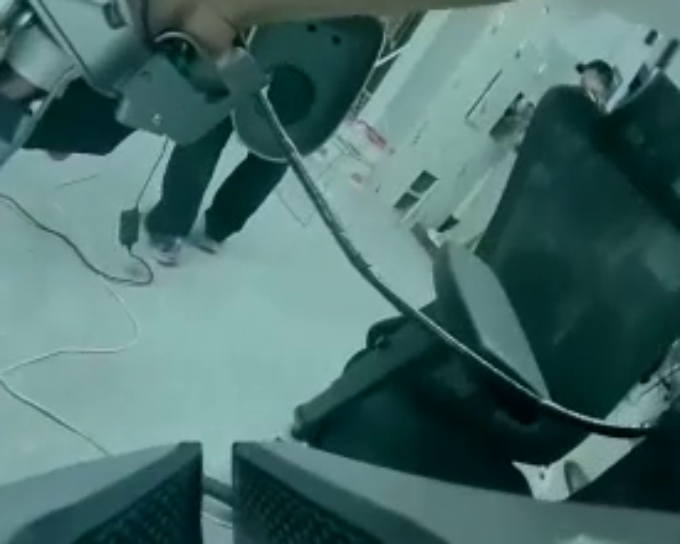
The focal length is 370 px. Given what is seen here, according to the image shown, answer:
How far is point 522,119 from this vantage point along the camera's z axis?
2.843 m

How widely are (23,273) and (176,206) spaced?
0.573 m

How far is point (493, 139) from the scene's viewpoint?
9.405ft

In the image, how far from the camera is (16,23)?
92mm

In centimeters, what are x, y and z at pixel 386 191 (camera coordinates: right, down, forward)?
(36.0, -59.1, 284.1)

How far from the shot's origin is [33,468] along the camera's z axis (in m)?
0.519

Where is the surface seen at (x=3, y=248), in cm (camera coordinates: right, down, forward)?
(-90.7, -6.0, 74.5)

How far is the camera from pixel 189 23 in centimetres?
14.8

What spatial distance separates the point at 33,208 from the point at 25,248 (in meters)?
0.193

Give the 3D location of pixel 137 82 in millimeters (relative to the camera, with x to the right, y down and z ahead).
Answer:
(-88, -89, 142)

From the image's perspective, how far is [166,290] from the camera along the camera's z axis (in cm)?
109.1

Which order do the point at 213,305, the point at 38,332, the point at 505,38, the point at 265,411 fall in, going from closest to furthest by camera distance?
the point at 38,332 → the point at 265,411 → the point at 213,305 → the point at 505,38

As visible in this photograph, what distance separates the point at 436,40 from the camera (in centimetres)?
257.4

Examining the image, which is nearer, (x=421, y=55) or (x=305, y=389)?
(x=305, y=389)

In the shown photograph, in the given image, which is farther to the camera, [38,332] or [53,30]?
[38,332]

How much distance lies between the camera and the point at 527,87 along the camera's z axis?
8.789 ft

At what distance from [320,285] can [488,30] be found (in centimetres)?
205.5

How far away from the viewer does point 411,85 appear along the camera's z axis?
267.2 centimetres

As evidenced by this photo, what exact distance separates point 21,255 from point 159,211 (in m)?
0.517

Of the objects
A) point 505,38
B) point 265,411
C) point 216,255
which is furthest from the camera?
point 505,38

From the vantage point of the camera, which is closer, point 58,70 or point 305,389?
point 58,70

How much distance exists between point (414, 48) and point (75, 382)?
3086 millimetres

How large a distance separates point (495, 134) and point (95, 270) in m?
2.896
